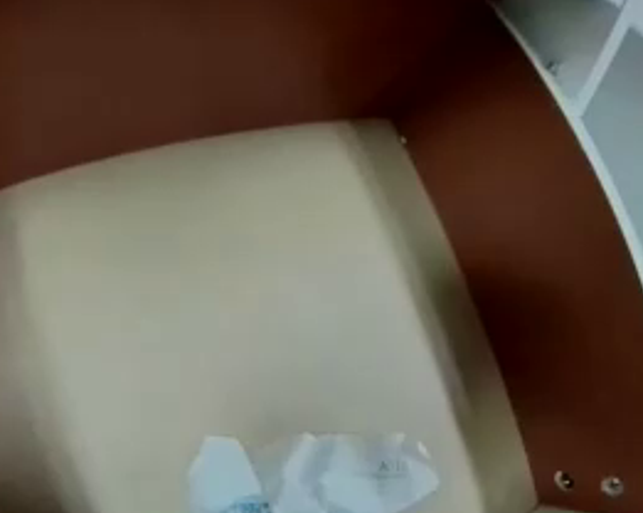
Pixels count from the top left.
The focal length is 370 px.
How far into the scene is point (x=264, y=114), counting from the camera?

About 21.4 cm

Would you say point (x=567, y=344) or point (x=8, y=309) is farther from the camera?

Point (x=567, y=344)

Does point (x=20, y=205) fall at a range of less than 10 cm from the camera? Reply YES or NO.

NO

